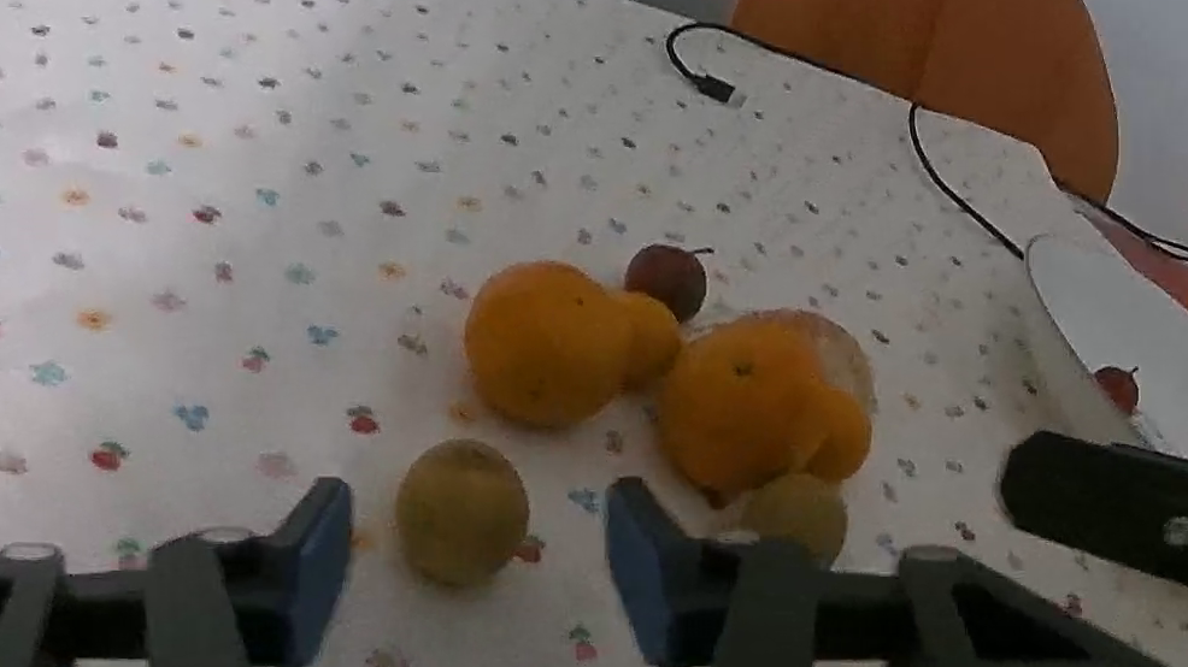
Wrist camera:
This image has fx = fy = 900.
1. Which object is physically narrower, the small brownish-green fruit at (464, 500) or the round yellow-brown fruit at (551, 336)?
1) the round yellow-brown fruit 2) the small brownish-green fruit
2)
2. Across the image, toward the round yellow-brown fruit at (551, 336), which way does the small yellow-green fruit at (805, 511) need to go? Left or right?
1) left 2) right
1)
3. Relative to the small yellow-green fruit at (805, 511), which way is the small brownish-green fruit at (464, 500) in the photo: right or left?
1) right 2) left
2)
